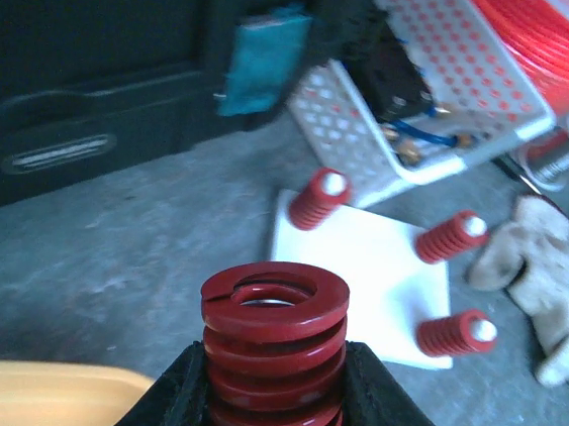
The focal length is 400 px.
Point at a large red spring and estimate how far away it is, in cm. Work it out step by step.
Position in the image: (273, 315)
Opposite edges: (207, 371), (342, 371)
Size in the image = 342 - 207 = 135 px
True size ≈ 2.7 cm
Distance = focal length · true size / size in the image = 400 · 2.7 / 135 = 8.0 cm
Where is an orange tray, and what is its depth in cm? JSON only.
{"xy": [24, 416], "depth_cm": 23.2}
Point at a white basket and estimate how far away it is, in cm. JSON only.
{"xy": [471, 75], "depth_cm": 40.6}
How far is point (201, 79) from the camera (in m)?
0.231
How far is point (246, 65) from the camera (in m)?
0.236
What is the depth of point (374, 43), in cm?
41.5
